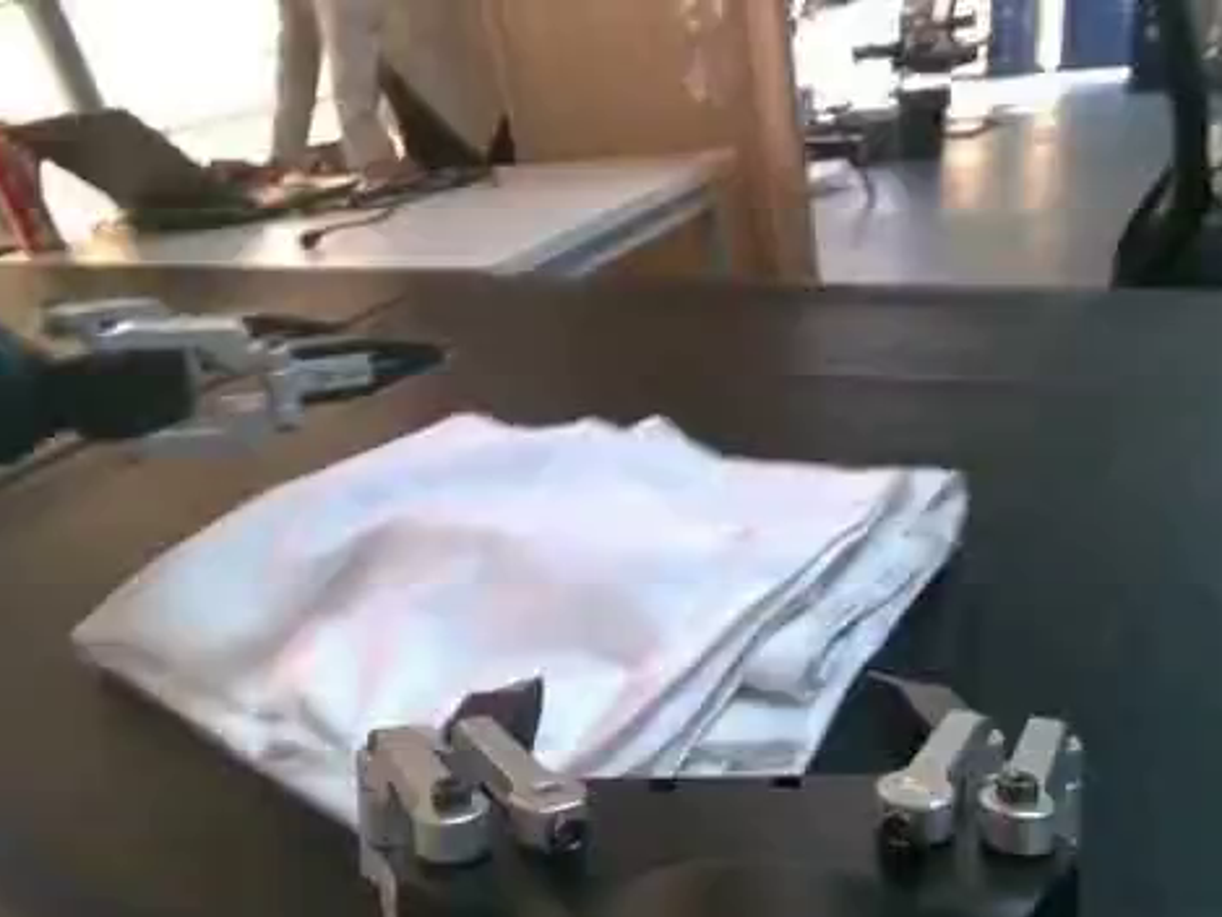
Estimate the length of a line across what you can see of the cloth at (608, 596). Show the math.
True span ≈ 34.3 cm
Opposite edges: (83, 655), (943, 559)
Span in pixels = √((943 - 83)² + (655 - 559)²) = 865 px
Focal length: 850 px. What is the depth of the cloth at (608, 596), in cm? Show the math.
Depth = focal length · true span / span in pixels = 850 · 34.3 / 865 = 33.7 cm
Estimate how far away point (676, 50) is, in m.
1.453
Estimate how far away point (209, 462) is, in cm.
53.1
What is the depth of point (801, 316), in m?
0.596
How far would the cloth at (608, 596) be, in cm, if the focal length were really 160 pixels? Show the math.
Depth = focal length · true span / span in pixels = 160 · 34.3 / 865 = 6.3 cm
